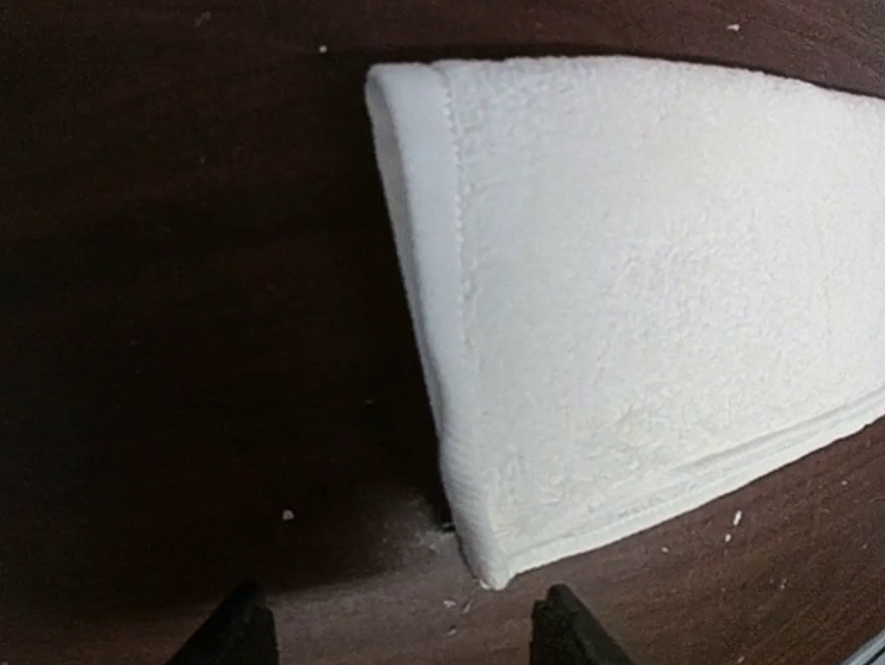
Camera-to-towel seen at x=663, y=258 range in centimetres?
About 14 cm from the camera.
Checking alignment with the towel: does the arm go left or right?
That's right.
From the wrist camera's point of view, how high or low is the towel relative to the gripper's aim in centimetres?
The towel is 4 cm up.
